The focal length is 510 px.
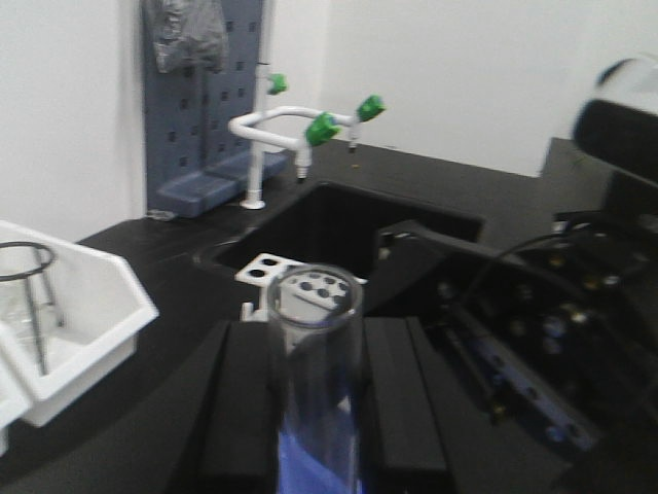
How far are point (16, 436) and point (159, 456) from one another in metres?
0.502

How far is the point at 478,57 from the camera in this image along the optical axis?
137.0 cm

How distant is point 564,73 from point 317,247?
786 millimetres

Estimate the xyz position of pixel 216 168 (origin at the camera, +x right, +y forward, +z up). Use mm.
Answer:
(-213, 1084, 126)

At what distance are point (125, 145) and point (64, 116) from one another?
0.140m

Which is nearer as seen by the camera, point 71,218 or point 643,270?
point 643,270

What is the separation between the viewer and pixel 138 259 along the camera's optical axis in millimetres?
799

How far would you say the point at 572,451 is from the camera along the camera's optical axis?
0.599ft

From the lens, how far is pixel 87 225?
2.785 feet

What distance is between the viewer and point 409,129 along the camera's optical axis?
1.508 m

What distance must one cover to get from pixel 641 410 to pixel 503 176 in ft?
4.339

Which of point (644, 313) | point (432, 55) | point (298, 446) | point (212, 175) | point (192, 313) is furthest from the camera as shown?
point (432, 55)

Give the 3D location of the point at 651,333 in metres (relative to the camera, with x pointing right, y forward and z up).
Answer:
(0.122, 0.187, -0.039)

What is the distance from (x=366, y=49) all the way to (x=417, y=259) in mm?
1357

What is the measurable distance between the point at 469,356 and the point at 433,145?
4.408 ft

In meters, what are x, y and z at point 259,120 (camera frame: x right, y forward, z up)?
(-0.107, 0.956, 0.200)

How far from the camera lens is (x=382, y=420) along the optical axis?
0.275 ft

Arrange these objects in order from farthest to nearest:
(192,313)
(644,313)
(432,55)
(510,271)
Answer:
(432,55) → (192,313) → (510,271) → (644,313)

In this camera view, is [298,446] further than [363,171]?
No

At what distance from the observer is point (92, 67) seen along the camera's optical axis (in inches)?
30.47

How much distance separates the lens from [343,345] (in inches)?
3.91

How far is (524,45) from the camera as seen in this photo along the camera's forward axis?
1.324 m
